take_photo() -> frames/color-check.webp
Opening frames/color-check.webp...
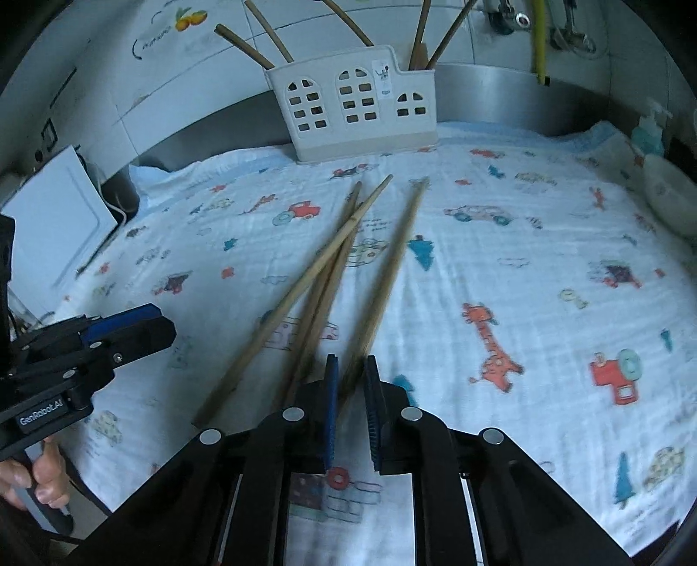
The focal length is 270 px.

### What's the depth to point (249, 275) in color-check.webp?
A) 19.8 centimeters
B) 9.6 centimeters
A

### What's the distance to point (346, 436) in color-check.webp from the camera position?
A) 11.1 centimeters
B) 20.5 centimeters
A

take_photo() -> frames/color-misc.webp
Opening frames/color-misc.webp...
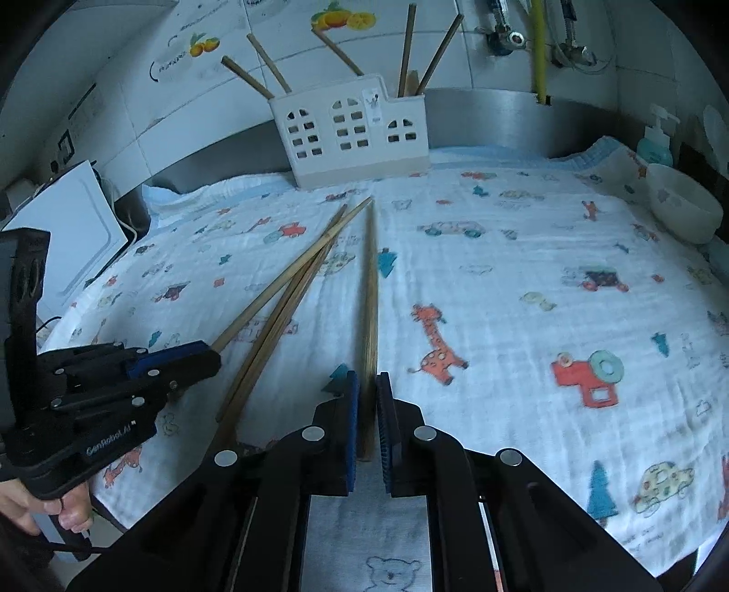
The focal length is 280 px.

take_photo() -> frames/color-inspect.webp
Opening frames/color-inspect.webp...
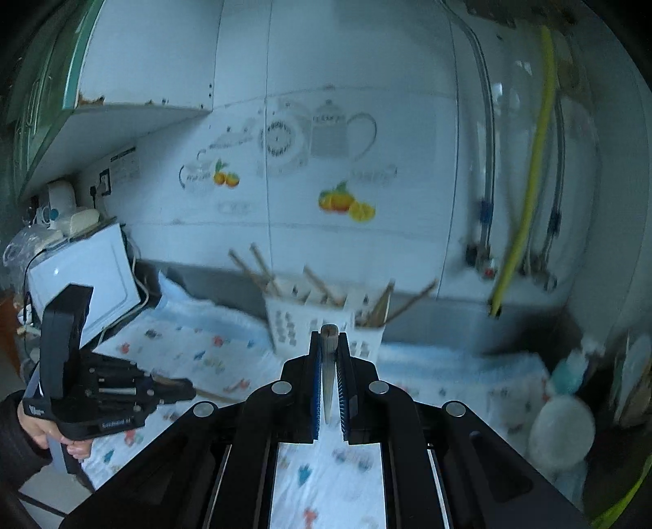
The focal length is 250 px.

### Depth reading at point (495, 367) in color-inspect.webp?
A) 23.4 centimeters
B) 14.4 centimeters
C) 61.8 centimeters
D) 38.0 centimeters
D

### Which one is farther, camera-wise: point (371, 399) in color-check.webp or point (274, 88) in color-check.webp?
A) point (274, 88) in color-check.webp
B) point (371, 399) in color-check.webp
A

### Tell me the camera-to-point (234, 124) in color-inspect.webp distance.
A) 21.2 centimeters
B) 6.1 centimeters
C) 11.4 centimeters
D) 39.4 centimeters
D

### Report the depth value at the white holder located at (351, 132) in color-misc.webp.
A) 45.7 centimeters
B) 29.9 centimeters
B

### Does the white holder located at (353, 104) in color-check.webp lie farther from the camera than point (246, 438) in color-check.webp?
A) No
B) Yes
B

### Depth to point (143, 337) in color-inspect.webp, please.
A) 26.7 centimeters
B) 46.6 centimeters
B

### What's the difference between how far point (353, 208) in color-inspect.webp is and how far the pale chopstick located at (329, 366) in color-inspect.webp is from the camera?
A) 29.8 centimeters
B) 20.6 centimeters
A

